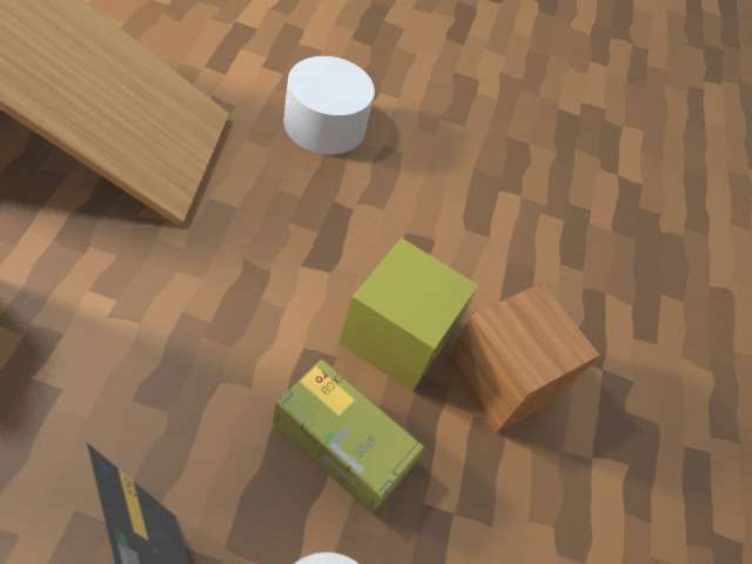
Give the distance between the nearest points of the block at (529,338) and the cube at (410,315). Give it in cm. 0.4
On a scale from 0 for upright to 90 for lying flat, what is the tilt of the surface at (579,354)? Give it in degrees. 90
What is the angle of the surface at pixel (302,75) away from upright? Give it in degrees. 90
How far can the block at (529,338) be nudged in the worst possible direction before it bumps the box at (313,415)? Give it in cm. 3.8
